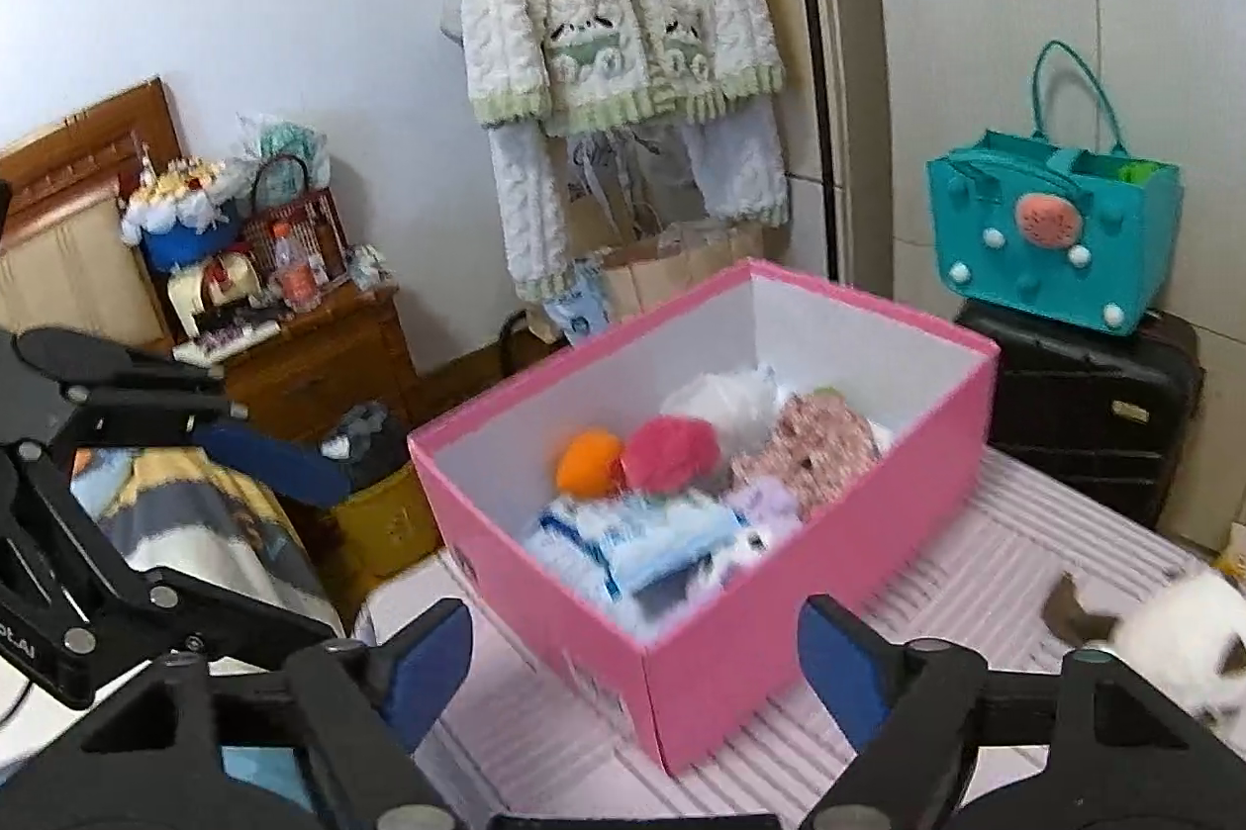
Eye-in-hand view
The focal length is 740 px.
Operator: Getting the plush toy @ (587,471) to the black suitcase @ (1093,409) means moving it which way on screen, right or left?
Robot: right
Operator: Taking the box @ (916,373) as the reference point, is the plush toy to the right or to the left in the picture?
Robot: left
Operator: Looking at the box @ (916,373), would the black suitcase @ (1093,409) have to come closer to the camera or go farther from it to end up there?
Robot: closer
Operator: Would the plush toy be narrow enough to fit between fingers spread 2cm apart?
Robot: no
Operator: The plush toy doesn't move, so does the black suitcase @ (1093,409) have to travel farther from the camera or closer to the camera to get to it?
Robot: closer
